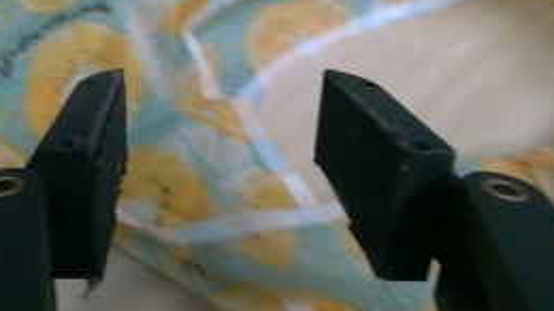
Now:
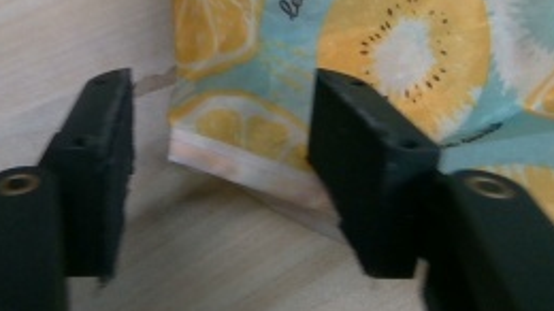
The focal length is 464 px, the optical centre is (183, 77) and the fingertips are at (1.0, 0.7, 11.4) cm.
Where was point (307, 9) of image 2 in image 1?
[16, 69]
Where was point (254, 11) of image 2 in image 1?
out of view
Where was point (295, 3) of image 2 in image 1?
[7, 66]
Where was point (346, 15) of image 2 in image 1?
[43, 69]
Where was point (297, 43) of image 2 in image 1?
[10, 93]
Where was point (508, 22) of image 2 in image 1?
[152, 56]
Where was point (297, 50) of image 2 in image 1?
[11, 97]
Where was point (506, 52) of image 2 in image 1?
[156, 76]
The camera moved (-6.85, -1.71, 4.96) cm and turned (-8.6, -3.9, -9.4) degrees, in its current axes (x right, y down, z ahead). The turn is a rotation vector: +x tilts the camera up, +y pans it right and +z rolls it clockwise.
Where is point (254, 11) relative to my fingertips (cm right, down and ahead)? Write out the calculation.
Same point in image 1: out of view, so can't triangulate
Depth ≈ 11.1 cm
Right of the camera = (x - centre x) · depth / focal length = (254 - 183) · 11.1 / 464 = 1.7 cm
Down from the camera = (y - centre y) · depth / focal length = (11 - 77) · 11.1 / 464 = -1.6 cm
Offset = (right, down, depth) - fingertips = (1.7, -1.6, 11.1) - (1.0, 0.7, 11.4) = (0.7, -2.3, -0.3) cm
Between the fingers? no
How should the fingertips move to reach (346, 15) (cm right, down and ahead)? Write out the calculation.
Same point in image 1: (43, 69)
Lens distortion: small
With the camera's turn undone = (43, 69) rotated by (8.6, 3.9, 9.4) degrees = (83, -21)
Parallax in x = 83 - 346 = -263 px
Pixels from centre = 83 - 183 = -100 px
Depth = (focal length · move right - pixels from centre · move ahead) / parallax = (464 · (-6.85) - (-100) · 4.96) / (-263) = (-3178.4 - (-496)) / (-263) = -2682.4 / (-263) = 10.2 cm
Right of the camera = (x - centre x) · depth / focal length = (346 - 183) · 10.2 / 464 = 3.6 cm
Down from the camera = (y - centre y) · depth / focal length = (15 - 77) · 10.2 / 464 = -1.4 cm
Offset = (right, down, depth) - fingertips = (3.6, -1.4, 10.2) - (1.0, 0.7, 11.4) = (2.6, -2.1, -1.2) cm
Between the fingers? no
